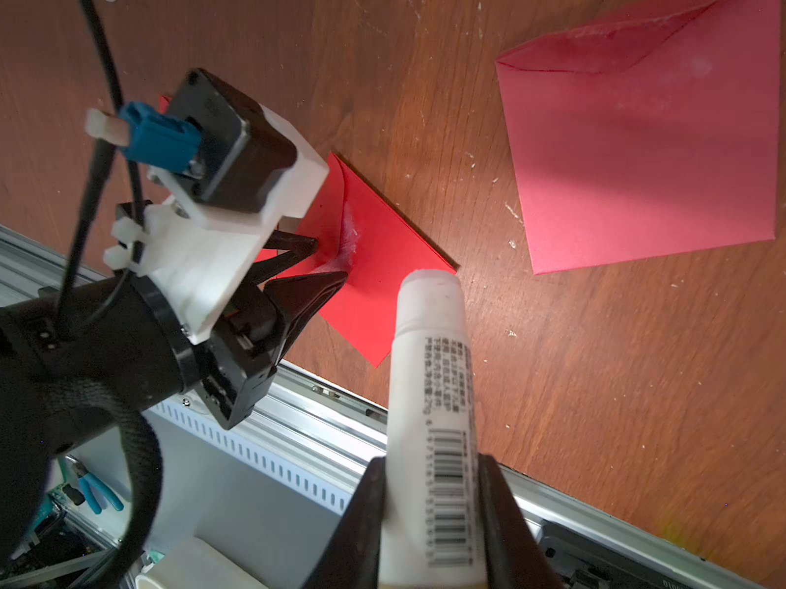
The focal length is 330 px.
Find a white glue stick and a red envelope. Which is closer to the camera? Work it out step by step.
White glue stick: pixel (431, 528), depth: about 7.0 cm
Red envelope: pixel (640, 99), depth: about 15.0 cm
Comparison: 7.0 < 15.0
Answer: white glue stick
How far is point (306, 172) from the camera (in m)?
0.15
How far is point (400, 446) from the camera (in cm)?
8.0
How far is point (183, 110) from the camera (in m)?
0.12
